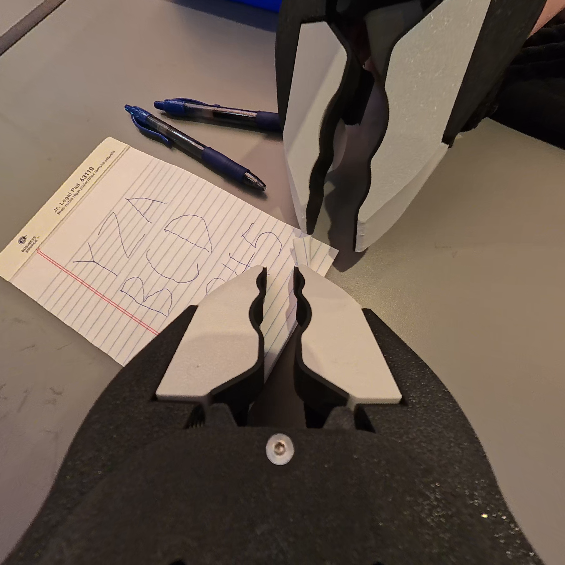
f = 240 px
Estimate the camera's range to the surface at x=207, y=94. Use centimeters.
roughly 20.0 cm
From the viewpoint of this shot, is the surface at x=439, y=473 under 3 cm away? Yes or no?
no
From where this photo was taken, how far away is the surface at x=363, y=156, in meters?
roughly 0.173 m
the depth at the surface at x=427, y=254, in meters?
roughly 0.150 m
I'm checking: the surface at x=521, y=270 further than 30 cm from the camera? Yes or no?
no
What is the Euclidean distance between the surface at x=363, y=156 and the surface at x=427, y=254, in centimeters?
roughly 8.4 cm
